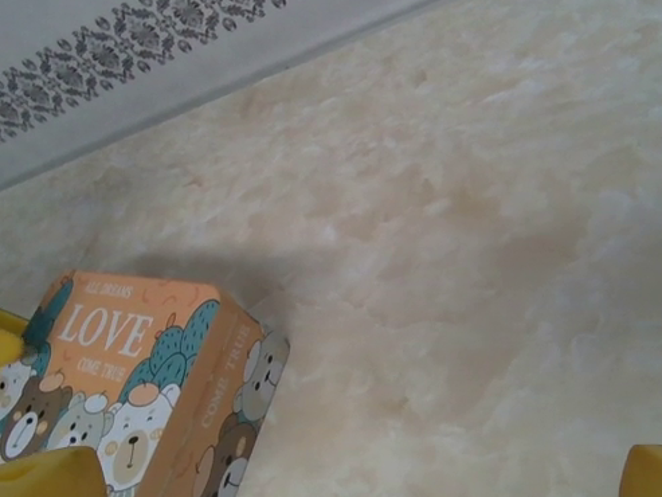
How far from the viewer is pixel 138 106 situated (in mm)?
644

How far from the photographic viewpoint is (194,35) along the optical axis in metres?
0.559

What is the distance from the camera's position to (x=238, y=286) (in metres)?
0.397

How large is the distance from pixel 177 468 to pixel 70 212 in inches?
16.63

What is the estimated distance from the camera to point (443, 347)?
28.7 centimetres

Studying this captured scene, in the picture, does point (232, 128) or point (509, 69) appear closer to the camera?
point (509, 69)

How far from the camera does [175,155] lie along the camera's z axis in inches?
21.60

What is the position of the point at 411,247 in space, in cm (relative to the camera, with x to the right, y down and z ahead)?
(5.1, 0.0, 33.4)

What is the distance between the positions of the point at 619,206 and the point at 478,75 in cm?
15.7

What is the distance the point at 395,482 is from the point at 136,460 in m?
0.128

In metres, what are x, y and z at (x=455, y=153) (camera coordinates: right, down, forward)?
(0.085, -0.064, 0.357)

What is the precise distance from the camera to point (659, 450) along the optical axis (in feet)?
0.267

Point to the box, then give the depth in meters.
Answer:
(133,390), 0.284 meters

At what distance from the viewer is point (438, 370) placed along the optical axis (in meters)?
0.281

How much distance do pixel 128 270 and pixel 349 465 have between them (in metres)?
0.296

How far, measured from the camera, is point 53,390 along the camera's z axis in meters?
0.321

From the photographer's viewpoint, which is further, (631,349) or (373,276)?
(373,276)

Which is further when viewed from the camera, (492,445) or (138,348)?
(138,348)
